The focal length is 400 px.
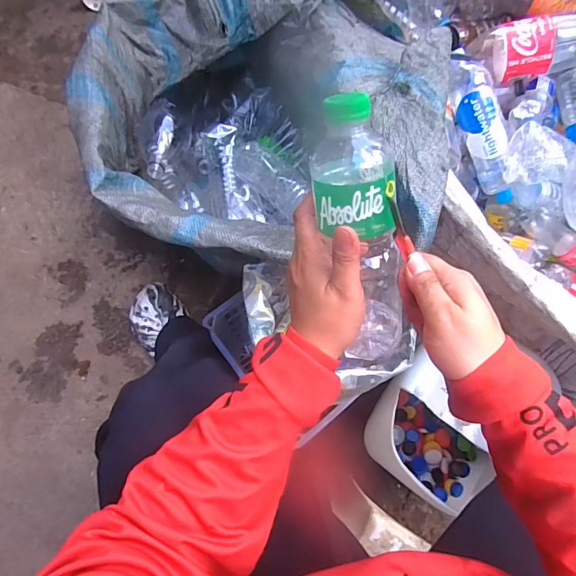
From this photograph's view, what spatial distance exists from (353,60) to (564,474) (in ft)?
1.936

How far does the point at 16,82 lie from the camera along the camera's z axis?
139.7 centimetres

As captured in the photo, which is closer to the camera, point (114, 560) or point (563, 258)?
point (114, 560)

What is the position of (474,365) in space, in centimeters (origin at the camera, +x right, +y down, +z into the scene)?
(11.9, 4.9, 24.5)

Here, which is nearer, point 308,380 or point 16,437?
point 308,380

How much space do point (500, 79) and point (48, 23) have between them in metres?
1.492

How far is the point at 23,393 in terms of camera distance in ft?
2.625

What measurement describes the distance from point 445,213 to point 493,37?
488 millimetres

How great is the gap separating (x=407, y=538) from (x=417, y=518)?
42.4 centimetres

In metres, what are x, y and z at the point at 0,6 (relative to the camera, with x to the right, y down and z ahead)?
(-1.008, -0.997, 1.512)

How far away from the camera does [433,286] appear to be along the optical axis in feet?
0.866

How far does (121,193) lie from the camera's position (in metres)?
0.614

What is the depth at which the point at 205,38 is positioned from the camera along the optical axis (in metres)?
0.792

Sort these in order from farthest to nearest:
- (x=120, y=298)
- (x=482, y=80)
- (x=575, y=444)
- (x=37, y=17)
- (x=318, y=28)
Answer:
(x=37, y=17) > (x=120, y=298) > (x=482, y=80) > (x=318, y=28) > (x=575, y=444)

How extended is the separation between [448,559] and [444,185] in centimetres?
41.6

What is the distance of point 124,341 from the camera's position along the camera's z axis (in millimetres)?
834

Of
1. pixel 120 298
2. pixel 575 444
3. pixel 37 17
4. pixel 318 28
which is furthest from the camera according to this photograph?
pixel 37 17

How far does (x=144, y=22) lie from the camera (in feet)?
2.604

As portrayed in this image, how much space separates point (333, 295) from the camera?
11.23 inches

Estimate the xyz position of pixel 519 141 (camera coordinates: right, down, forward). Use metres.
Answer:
(0.414, -0.261, 0.683)

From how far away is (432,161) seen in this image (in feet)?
1.707

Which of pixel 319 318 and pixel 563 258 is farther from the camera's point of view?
pixel 563 258

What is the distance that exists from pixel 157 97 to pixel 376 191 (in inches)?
28.86
